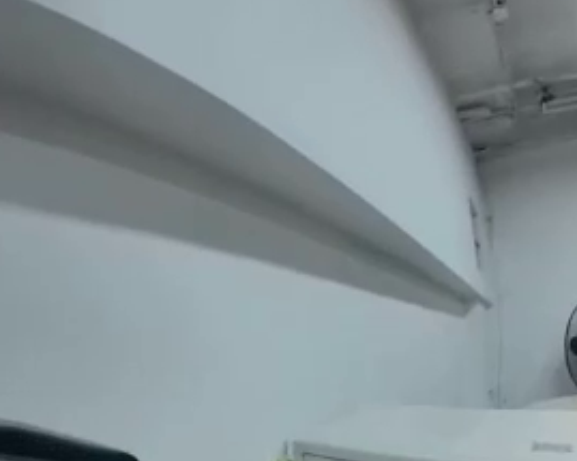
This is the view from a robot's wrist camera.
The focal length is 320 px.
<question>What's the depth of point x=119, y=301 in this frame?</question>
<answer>approx. 45.3cm</answer>
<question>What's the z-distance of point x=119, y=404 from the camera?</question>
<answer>approx. 40.0cm</answer>
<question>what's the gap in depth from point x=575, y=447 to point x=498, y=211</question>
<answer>approx. 259.8cm</answer>
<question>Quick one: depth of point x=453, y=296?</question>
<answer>approx. 192.2cm</answer>
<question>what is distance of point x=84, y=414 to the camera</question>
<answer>approx. 36.4cm</answer>
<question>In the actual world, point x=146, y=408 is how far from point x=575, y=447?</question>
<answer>approx. 57.1cm</answer>
